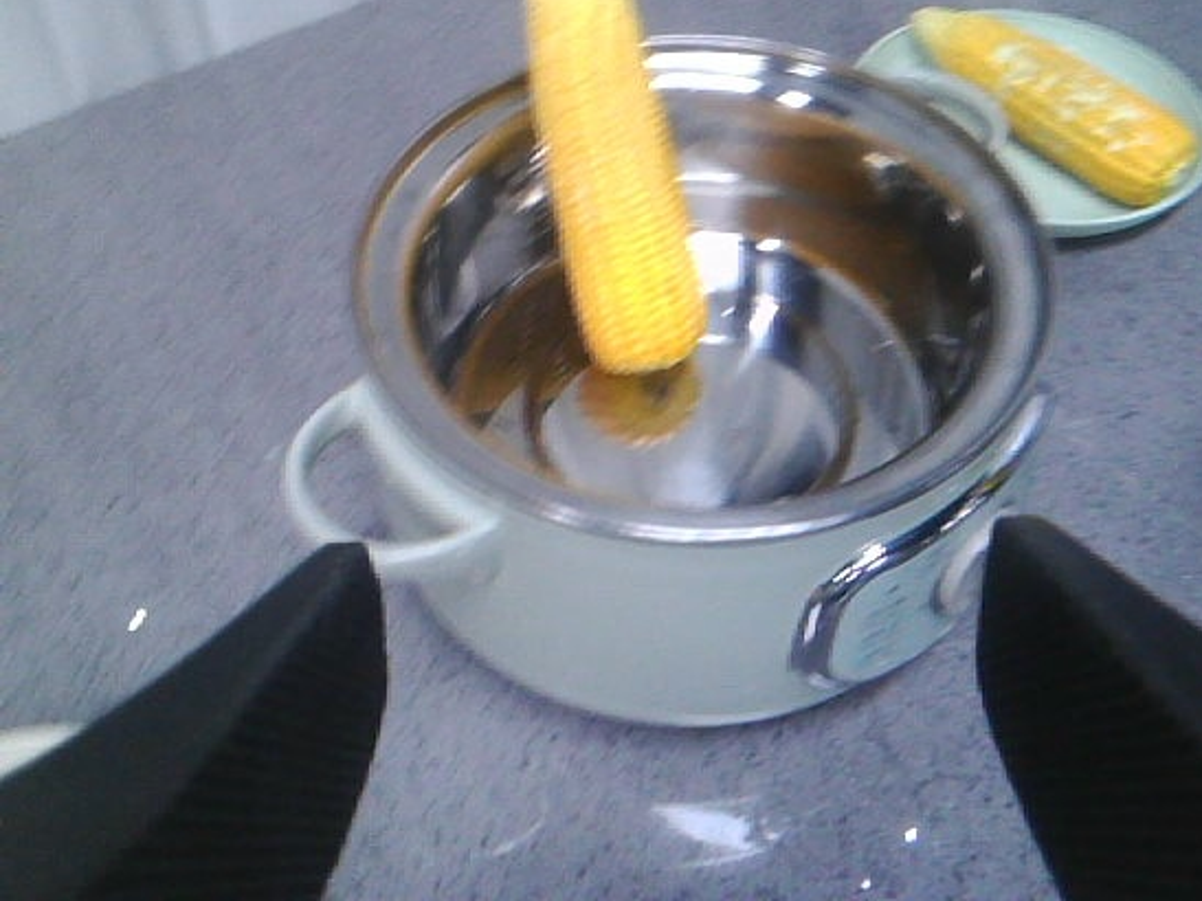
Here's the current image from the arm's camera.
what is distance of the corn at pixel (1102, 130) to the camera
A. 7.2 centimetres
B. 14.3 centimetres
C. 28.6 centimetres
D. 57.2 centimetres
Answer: D
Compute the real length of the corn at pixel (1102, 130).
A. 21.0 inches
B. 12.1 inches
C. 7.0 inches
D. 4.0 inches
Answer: C
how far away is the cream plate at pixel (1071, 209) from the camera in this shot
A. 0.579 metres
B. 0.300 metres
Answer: A
